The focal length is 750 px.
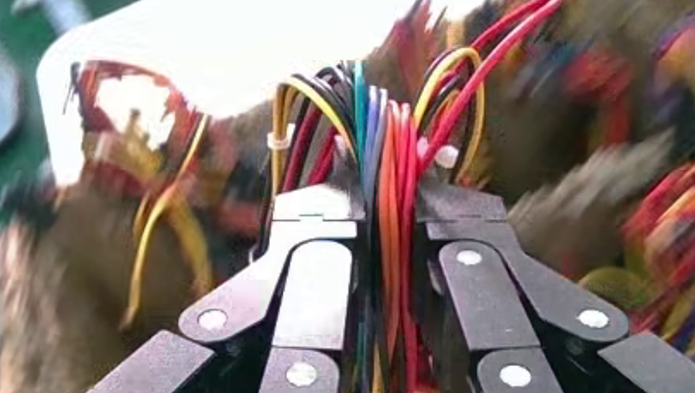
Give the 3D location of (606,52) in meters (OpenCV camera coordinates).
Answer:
(0.118, -0.066, 0.338)

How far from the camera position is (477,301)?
104 mm

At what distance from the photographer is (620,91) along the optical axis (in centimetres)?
34.3

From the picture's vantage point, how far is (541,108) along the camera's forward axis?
1.132 ft

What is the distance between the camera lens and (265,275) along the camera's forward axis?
0.368 ft

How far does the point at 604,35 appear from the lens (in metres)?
0.34

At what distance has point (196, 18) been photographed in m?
0.86

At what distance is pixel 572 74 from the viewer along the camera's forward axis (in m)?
0.34

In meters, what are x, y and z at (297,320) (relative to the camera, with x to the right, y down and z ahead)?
(-0.007, 0.016, 0.100)

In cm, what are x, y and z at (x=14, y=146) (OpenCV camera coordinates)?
(-76.9, -11.6, 170.4)

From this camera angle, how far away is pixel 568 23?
0.33 meters

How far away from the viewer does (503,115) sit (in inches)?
13.57
